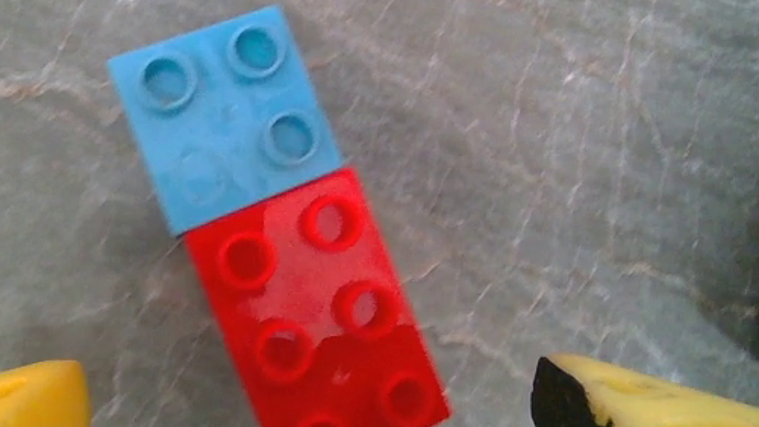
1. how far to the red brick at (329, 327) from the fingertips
1.1 centimetres
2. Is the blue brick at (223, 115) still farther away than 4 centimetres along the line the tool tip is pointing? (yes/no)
no
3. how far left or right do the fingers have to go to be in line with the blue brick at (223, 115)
1.4 centimetres left
